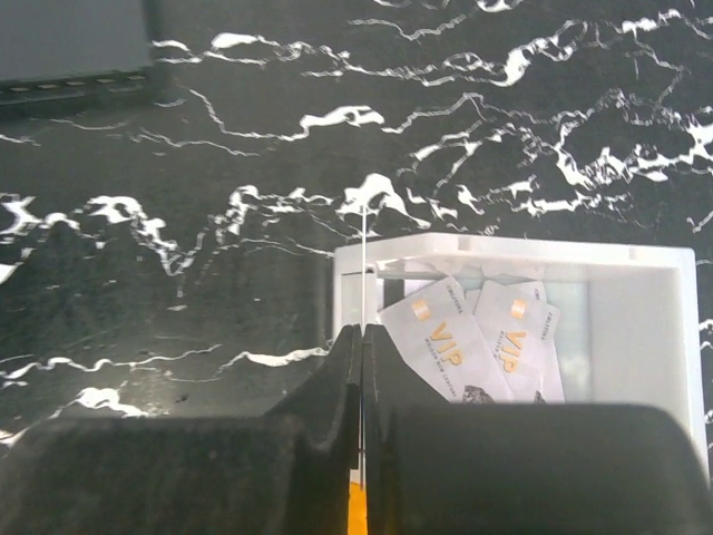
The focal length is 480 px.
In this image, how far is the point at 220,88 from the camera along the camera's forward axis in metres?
0.299

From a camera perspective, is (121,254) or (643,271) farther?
(121,254)

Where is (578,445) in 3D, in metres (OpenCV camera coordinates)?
(0.015, 0.012, 0.031)

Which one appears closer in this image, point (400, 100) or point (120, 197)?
point (120, 197)

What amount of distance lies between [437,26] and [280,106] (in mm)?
122

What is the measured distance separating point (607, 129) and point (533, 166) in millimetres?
66

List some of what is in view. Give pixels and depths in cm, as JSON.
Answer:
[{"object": "white bin", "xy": [633, 323], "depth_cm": 26.8}]

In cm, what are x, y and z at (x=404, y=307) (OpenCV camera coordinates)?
(2.9, 2.4, 28.9)

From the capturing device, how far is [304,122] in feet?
0.997

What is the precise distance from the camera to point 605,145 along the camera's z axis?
332mm

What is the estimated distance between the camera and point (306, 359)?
0.285 m

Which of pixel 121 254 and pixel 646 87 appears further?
pixel 646 87

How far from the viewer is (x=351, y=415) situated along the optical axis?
79 mm

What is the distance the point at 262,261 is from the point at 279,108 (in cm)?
9.6

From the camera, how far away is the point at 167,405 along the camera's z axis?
10.68 inches

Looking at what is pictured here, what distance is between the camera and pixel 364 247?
251mm

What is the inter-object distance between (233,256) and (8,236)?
0.402 ft

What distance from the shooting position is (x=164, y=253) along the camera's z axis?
28.2cm
